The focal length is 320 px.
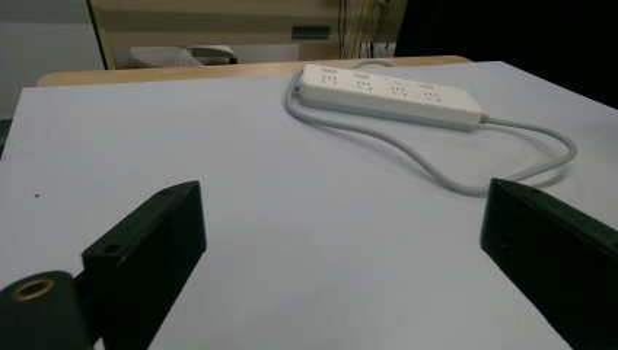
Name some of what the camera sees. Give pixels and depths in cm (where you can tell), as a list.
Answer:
- power strip (391, 94): 37.0 cm
- cable (467, 187)

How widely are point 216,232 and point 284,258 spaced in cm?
5.0

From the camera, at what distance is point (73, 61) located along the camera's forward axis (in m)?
1.165

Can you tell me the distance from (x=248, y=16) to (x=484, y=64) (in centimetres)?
112.3

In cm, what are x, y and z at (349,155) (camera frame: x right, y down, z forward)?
(3.9, -1.9, 30.7)

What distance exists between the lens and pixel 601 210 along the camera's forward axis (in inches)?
11.43

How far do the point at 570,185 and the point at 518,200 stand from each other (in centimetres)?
31.7

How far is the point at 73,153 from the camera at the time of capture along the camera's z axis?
0.257 metres

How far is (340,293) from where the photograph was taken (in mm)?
190

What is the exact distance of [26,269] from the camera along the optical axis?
17.6cm

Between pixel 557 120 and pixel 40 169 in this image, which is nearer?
pixel 40 169

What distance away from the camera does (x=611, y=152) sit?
391mm

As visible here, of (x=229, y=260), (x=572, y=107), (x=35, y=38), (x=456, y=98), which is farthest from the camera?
(x=35, y=38)

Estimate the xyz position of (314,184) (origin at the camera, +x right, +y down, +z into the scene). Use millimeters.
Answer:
(4, 8, 267)

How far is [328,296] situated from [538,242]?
13.3cm

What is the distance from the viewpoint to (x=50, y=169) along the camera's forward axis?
23.9 cm

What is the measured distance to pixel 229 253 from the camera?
20.3 cm

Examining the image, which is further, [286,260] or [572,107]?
[572,107]
